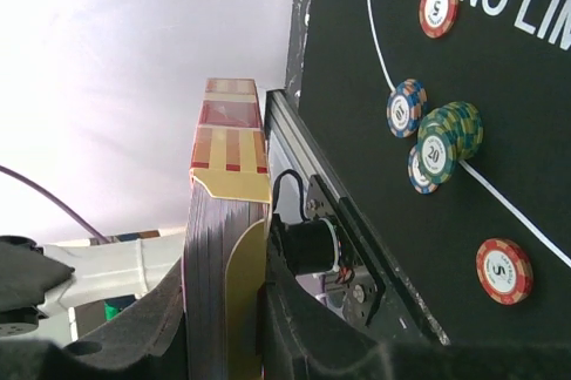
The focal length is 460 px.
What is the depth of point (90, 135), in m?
0.735
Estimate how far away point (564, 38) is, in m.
0.232
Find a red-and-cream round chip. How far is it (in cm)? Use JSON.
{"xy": [502, 264], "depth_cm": 28.0}
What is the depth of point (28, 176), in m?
0.760
